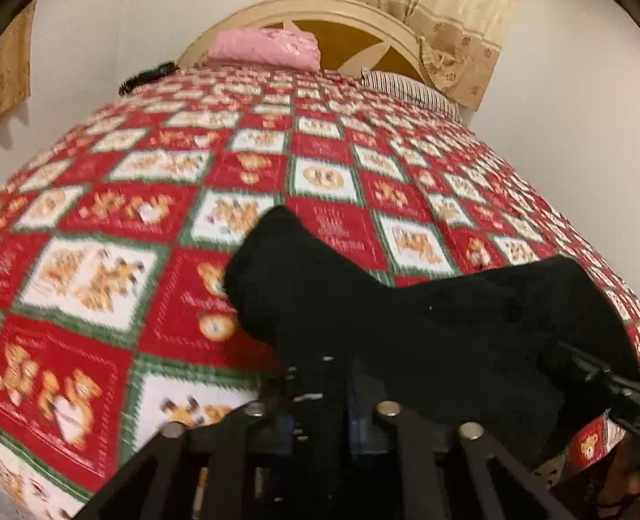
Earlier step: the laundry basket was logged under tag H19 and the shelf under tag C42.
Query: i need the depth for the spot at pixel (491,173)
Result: 64.8 cm
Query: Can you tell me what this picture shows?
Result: A robot or hand-held gripper with black fabric is over a bed covered in a red and white teddy-bear bedspread, with pillows and a curved headboard at the far end.
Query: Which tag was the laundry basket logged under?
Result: H19
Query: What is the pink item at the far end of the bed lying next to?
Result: It is lying next to the curved headboard, with a striped pillow off to its right.
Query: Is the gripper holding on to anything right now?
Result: Yes, it appears to be holding a piece of black fabric.
